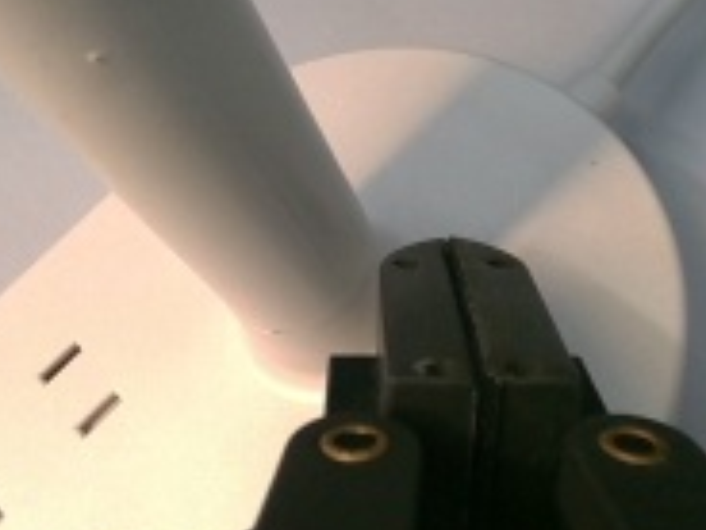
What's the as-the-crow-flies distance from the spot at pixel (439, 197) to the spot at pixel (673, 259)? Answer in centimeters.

3.6 centimeters

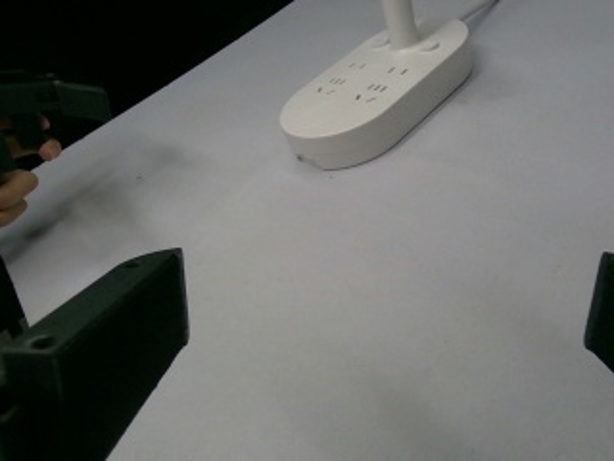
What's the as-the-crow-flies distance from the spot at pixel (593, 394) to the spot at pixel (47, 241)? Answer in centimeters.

42.0 centimeters

